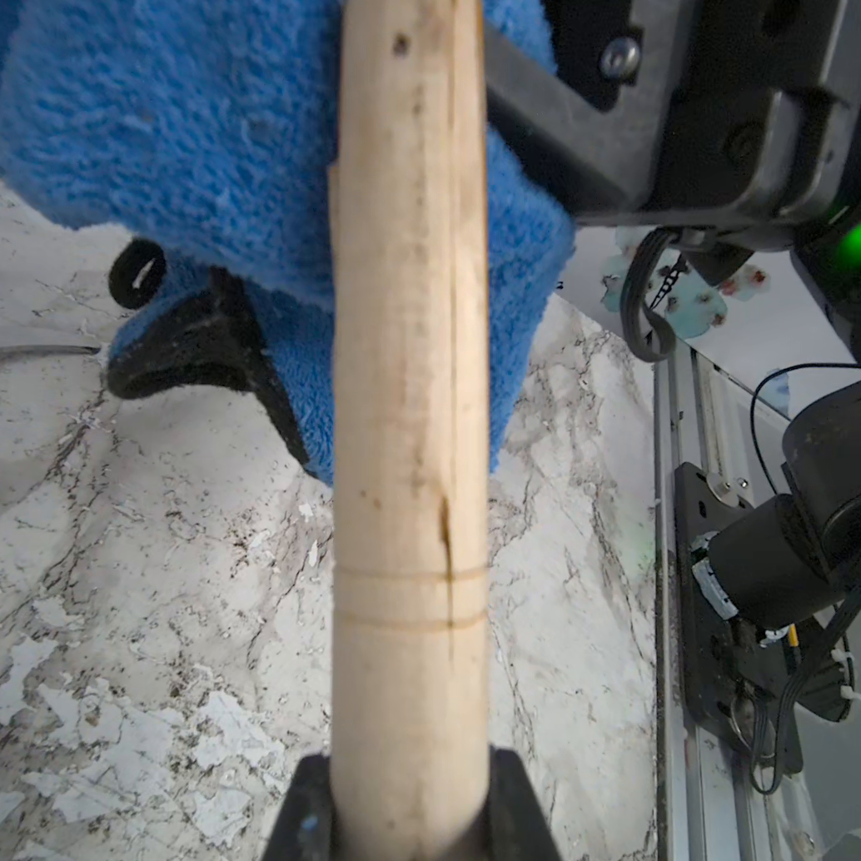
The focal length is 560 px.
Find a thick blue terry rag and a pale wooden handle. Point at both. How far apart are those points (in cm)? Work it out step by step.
Thick blue terry rag: at (138, 82), depth: about 7.4 cm
Pale wooden handle: at (438, 505), depth: about 6.4 cm
Offset in the image plane: about 6.4 cm
Depth offset = 7.4 - 6.4 = 1.0 cm
Distance = sqrt(offset in the image plane^2 + depth offset^2) = sqrt(6.4^2 + 1.0^2) = 6.5 cm
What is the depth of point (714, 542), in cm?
35.5
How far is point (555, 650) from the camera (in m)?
0.286
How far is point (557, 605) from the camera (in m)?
0.304
